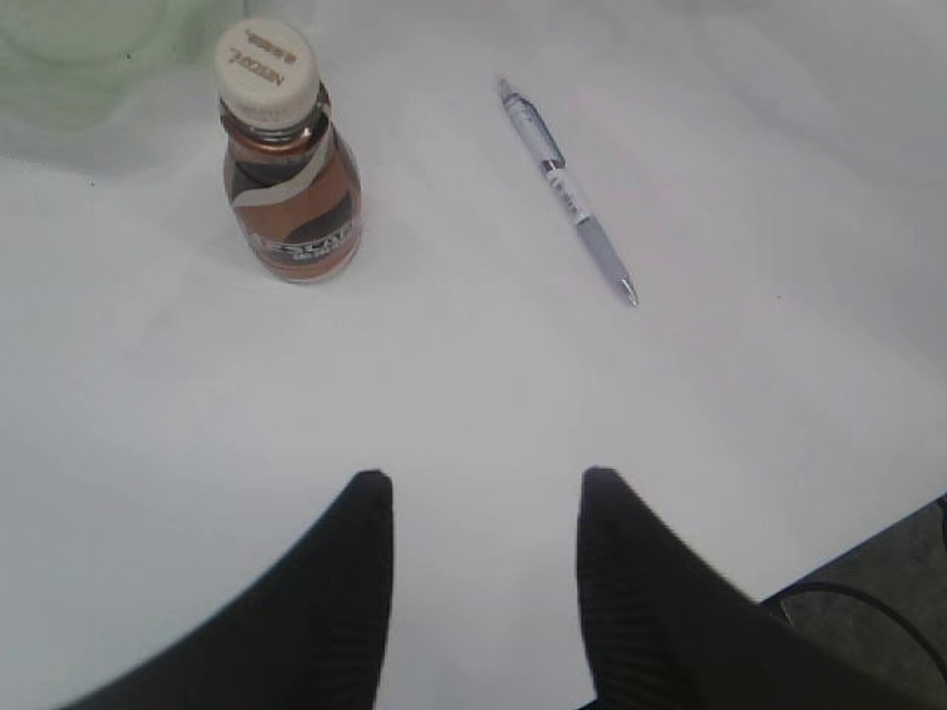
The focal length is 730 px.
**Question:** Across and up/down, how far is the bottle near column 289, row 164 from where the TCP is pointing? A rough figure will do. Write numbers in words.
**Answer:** left by seven centimetres, then up by three centimetres

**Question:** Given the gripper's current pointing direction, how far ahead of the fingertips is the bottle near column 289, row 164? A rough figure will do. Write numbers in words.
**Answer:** seventeen centimetres

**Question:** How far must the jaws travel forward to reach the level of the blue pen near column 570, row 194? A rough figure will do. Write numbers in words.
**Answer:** thirty-one centimetres

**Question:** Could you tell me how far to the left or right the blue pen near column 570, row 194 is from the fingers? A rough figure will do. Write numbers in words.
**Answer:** right by five centimetres

